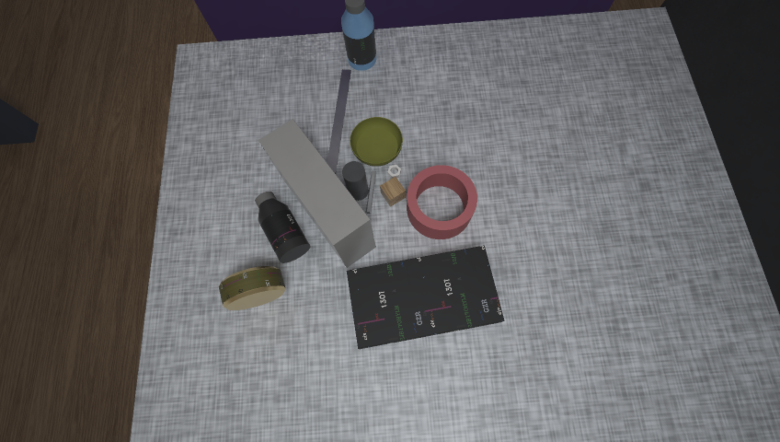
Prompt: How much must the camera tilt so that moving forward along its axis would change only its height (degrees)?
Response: 19

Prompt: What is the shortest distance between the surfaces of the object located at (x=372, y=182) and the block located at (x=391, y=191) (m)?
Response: 0.011

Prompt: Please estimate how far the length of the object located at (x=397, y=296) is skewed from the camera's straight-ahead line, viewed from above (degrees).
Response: 84

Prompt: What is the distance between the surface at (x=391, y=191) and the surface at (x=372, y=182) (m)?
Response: 0.046

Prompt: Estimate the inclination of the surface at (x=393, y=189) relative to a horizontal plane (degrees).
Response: 0

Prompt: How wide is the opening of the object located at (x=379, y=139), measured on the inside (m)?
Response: 0.083

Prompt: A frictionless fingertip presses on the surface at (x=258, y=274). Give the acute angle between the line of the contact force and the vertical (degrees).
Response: 30

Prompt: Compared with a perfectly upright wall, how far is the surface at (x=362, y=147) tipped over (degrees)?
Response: 90

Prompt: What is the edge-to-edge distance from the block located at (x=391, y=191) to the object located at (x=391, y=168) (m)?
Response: 0.009

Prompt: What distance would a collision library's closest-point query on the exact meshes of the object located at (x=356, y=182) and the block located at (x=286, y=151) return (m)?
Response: 0.015

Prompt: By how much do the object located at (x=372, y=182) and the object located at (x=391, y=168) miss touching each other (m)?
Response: 0.018

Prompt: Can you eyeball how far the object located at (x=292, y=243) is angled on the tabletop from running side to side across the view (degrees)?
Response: 59

